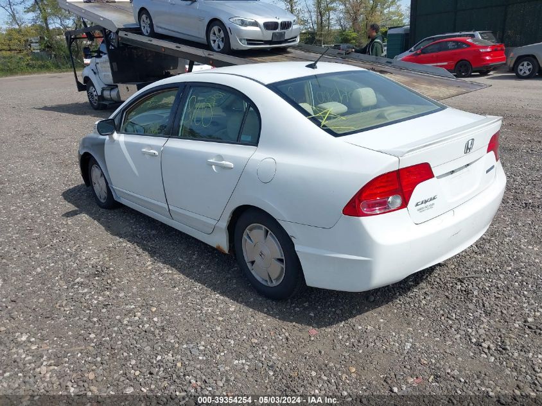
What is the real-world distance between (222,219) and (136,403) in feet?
4.78

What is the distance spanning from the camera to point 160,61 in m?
14.0

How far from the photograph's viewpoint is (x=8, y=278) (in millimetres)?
3974

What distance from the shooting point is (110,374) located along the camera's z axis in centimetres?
277

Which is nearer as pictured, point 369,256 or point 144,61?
point 369,256

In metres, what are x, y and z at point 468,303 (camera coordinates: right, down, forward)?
(1.41, 0.72, 3.24)

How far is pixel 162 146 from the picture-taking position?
4.06 metres

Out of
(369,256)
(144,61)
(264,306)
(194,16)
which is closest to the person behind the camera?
(369,256)

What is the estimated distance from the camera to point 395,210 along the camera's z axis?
2710 mm

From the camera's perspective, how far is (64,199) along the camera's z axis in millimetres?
5963

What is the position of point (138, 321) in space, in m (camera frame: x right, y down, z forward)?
(-0.95, 0.85, 3.27)

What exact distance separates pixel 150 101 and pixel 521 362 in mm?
3763

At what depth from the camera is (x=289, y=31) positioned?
10.1 meters

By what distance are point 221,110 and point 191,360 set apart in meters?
1.91

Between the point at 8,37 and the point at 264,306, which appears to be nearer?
the point at 264,306

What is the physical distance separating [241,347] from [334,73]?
230cm

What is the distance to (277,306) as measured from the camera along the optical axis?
3.36 meters

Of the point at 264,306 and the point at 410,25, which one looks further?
the point at 410,25

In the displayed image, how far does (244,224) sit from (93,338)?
1302 mm

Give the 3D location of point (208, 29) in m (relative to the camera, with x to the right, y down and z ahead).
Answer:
(-1.35, -3.73, 9.80)

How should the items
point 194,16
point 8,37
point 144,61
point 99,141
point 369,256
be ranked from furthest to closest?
point 8,37 → point 144,61 → point 194,16 → point 99,141 → point 369,256

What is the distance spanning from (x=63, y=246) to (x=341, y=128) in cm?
309

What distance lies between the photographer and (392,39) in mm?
27183
